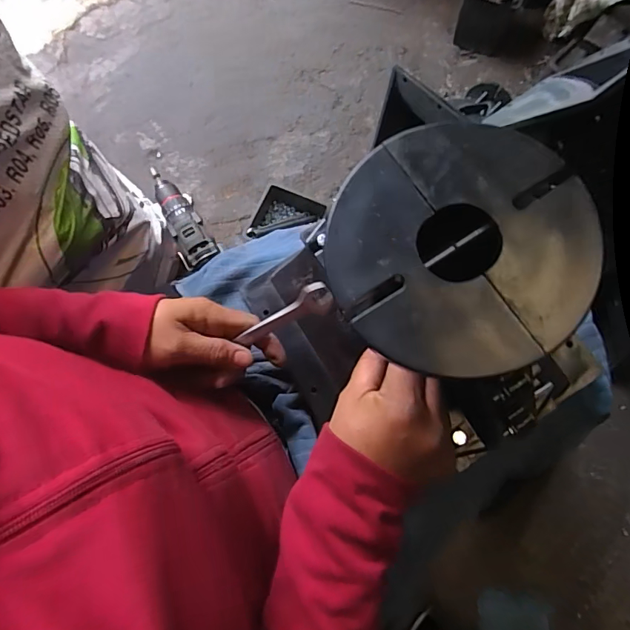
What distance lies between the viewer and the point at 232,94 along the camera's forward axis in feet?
3.56

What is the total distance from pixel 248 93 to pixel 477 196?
103.7cm

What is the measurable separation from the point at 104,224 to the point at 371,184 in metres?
0.46

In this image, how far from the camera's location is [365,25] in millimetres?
1117

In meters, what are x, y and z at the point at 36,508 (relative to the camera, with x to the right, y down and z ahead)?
(-0.111, 0.078, 0.177)

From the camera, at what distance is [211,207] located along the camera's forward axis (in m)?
0.96

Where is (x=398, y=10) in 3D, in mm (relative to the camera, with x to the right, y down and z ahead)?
(214, -782, 1136)

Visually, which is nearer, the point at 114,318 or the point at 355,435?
the point at 355,435

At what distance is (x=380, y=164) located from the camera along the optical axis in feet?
0.68

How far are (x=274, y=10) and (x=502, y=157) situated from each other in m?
1.22

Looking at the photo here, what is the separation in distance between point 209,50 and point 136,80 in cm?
20.2

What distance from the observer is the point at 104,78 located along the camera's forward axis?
107.6cm

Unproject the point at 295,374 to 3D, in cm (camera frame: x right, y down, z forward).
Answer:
(-1.8, 5.6, 41.4)

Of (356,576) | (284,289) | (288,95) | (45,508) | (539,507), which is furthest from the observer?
(288,95)

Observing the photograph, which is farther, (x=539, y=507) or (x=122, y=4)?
(x=122, y=4)

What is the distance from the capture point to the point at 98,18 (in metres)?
1.14

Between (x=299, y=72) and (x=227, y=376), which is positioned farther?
(x=299, y=72)

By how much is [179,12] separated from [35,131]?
936 millimetres

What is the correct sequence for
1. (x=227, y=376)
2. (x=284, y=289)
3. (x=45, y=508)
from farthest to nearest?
(x=284, y=289)
(x=227, y=376)
(x=45, y=508)

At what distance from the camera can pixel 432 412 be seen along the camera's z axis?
264mm

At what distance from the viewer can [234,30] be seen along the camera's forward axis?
1.15 meters

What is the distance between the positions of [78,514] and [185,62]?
3.944ft

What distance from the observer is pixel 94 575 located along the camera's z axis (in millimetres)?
170
